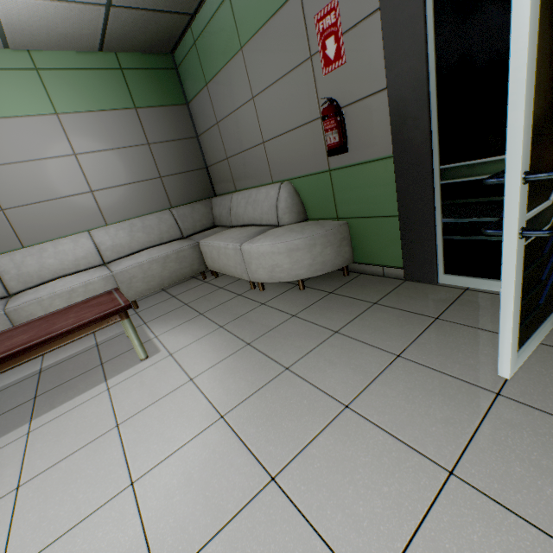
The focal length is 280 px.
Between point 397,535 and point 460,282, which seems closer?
point 397,535

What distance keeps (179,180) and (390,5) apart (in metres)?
3.64

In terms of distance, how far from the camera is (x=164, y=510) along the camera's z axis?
1.18 meters

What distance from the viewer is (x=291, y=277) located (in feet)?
9.49

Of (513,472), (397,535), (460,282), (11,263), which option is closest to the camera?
(397,535)

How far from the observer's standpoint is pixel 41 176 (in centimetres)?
360

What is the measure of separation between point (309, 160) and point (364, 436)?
8.70ft

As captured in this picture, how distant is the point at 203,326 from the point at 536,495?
243cm

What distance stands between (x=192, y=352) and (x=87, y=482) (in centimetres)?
105

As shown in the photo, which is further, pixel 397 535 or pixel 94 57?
pixel 94 57

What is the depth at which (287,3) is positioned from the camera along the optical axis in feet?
8.21

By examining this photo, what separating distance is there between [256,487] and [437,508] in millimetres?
690

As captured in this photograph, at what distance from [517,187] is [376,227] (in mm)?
1642

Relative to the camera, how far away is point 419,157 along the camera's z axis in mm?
2123

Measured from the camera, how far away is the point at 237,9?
2977 mm

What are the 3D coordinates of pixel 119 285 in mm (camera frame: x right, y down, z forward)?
(-1993, 115, 3514)

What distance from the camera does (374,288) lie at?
2.62 metres

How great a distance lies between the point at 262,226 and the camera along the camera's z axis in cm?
367

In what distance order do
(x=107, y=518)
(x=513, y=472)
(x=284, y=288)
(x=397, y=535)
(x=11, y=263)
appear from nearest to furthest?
(x=397, y=535) < (x=513, y=472) < (x=107, y=518) < (x=284, y=288) < (x=11, y=263)

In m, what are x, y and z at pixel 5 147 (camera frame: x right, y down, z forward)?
(-3.30, -1.57, 3.37)

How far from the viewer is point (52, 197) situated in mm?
3688

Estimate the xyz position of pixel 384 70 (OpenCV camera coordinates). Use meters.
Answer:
(0.82, -1.57, 2.10)
